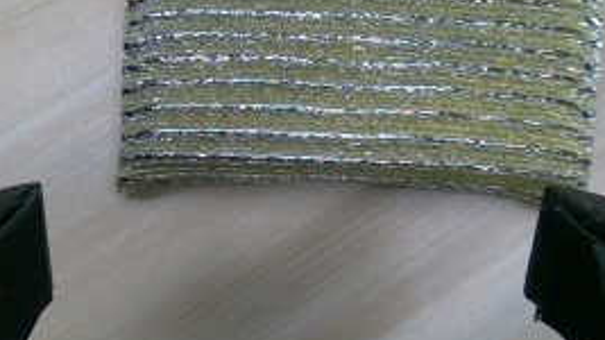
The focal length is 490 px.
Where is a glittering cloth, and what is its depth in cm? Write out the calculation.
Position in the image: (363, 35)
Opposite edges: (127, 44), (596, 50)
Apparent size = √((596 - 127)² + (50 - 44)²) = 469 px
Actual size ≈ 13.7 cm
Distance = focal length × actual size / apparent size = 490 × 13.7 / 469 = 14.3 cm
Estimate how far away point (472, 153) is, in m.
0.135
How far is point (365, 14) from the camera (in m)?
0.145
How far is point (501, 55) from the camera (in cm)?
14.3
